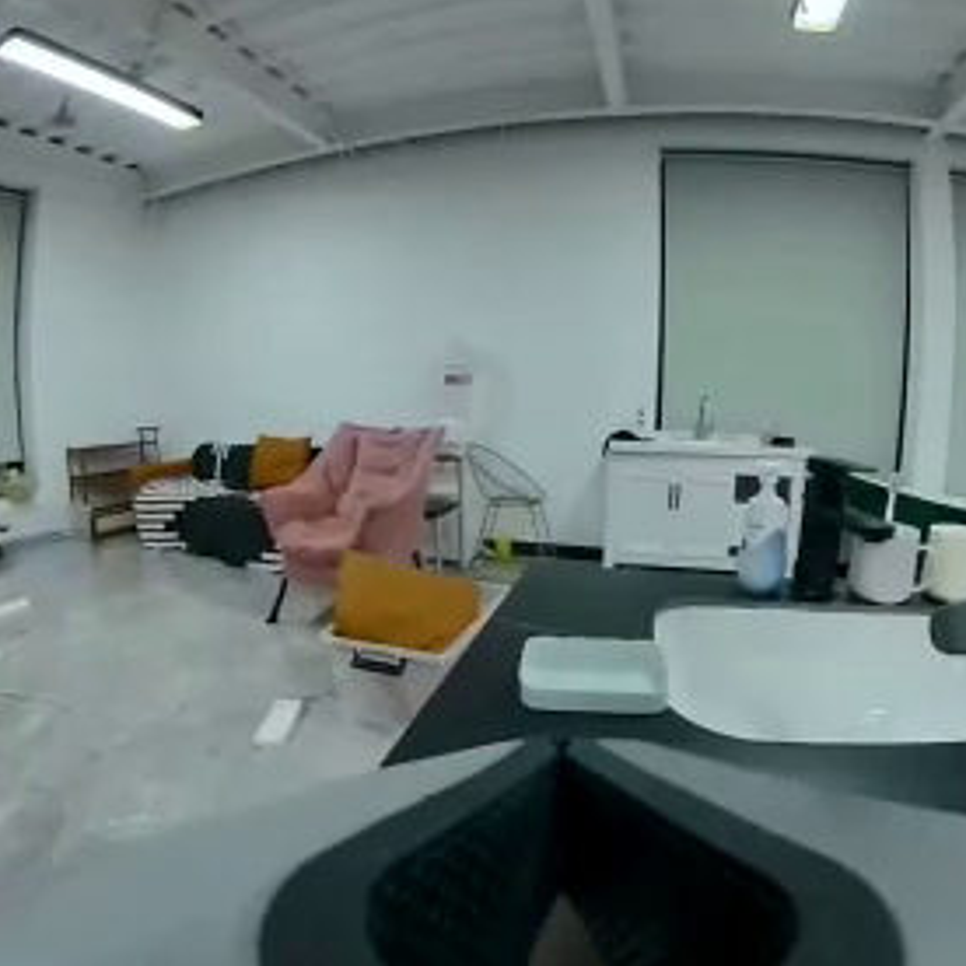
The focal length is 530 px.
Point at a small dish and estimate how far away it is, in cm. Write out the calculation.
Pixel: (589, 677)
Opposite edges: (519, 677), (663, 677)
Span in pixels = 663 − 519 = 144 px
Actual span ≈ 11.9 cm
Distance = focal length × actual span / span in pixels = 530 × 11.9 / 144 = 43.8 cm
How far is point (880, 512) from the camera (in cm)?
239.7
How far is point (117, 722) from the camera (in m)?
1.33
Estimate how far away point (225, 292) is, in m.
3.44
